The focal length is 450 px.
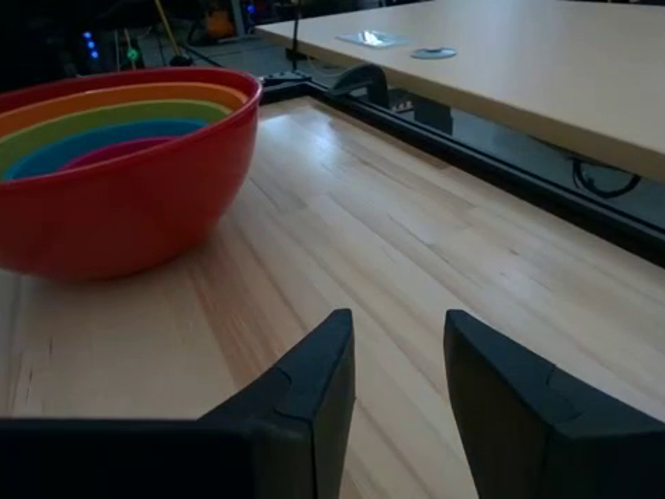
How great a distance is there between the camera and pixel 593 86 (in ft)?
1.600

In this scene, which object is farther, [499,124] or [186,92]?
[499,124]

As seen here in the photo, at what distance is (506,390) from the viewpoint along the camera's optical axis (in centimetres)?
7.0

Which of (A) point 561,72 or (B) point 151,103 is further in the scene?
(A) point 561,72

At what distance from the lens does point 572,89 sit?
0.485 meters

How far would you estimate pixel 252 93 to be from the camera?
346 millimetres

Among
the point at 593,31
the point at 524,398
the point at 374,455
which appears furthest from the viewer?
the point at 593,31

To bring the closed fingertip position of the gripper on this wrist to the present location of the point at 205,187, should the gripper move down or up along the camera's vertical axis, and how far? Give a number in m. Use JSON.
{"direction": "up", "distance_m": 0.059}

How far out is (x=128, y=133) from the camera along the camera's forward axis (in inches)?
16.29

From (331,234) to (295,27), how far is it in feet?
2.307

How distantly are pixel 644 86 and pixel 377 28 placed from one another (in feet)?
1.873

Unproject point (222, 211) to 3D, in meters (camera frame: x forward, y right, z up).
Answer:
(0.334, -0.080, 0.028)

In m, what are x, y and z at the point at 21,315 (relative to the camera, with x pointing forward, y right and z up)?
(0.306, -0.207, -0.044)

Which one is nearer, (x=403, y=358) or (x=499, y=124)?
(x=403, y=358)

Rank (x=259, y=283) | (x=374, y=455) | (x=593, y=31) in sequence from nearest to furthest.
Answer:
(x=374, y=455)
(x=259, y=283)
(x=593, y=31)

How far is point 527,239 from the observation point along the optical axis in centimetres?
32.3

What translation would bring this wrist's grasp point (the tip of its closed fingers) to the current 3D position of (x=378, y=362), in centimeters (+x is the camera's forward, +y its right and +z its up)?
(13.3, 1.0, -4.2)

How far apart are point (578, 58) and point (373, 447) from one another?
2.017ft

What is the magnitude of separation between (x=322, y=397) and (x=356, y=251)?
266 millimetres

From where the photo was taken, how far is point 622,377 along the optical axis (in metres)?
0.217

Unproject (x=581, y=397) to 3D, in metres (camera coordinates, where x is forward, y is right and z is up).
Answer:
(0.063, 0.036, -0.021)

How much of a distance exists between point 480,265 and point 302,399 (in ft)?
0.857

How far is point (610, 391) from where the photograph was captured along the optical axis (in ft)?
0.692

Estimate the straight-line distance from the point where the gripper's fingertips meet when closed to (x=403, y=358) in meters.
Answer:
0.141

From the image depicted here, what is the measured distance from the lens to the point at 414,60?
0.658 meters

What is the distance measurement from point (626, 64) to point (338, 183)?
42.3 cm

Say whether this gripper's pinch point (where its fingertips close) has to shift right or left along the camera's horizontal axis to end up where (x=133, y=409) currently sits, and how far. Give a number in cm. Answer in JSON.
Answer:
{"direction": "left", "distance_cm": 11.6}
